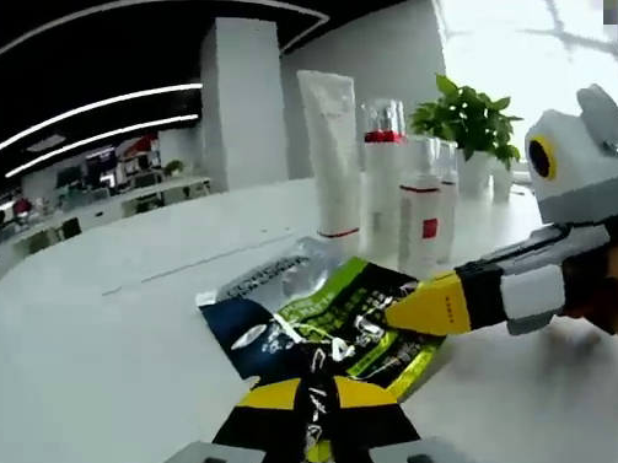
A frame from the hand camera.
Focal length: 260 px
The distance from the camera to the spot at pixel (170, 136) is 3.93 m.
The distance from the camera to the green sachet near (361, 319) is 0.14 m.
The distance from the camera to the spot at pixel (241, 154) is 2.57 m.
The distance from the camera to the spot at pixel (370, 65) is 2.29 m.
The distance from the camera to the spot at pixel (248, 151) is 2.61 m.
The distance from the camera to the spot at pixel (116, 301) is 0.20 m.
